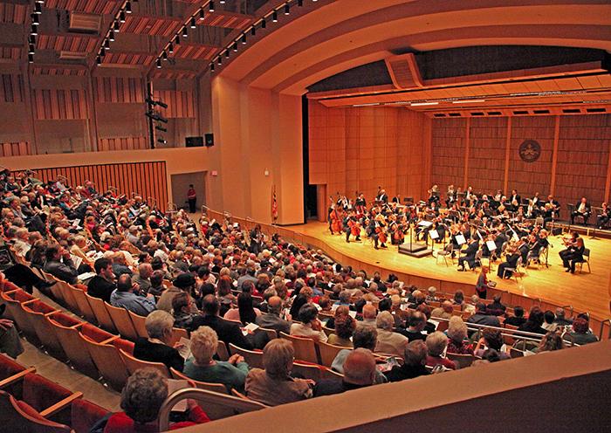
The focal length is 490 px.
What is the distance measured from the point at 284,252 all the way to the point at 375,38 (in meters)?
5.91

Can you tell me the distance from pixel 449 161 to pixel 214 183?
8.65 metres

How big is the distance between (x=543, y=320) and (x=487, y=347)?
1774 mm

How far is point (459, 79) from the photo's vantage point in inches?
445

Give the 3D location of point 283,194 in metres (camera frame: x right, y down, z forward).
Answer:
(-0.72, -0.72, 15.80)

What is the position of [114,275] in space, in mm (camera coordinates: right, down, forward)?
(-1775, 548, 4555)

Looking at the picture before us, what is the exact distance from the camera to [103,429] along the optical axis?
1.75 meters

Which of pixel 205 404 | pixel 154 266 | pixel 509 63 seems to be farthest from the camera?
pixel 509 63

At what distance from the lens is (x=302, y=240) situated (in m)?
13.9

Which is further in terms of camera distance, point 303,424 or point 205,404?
point 205,404

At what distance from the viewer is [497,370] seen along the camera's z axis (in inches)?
43.1

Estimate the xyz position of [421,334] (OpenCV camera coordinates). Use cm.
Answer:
(87, 89, 366)

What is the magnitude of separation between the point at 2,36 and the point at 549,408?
47.2ft

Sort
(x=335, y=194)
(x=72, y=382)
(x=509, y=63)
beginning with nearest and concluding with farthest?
1. (x=72, y=382)
2. (x=509, y=63)
3. (x=335, y=194)

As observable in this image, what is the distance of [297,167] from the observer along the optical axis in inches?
629

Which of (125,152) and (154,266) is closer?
(154,266)

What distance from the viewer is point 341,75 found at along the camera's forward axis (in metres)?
14.3

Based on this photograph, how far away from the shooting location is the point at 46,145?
13961 mm

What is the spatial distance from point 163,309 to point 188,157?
40.1 ft

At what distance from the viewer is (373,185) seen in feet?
57.7

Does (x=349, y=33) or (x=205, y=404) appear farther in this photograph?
(x=349, y=33)

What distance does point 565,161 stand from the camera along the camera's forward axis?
1473 centimetres

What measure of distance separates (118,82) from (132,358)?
44.5ft
